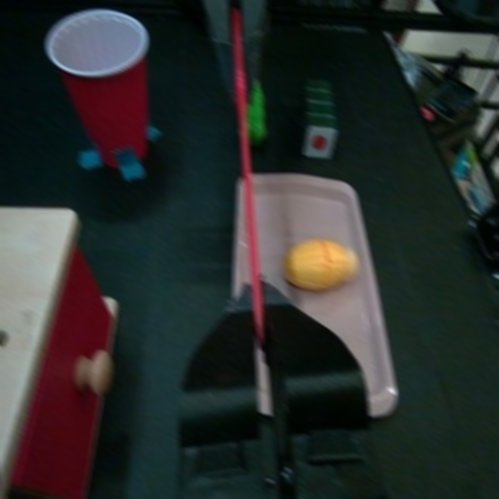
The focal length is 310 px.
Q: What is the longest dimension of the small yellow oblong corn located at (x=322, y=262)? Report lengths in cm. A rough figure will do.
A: 8
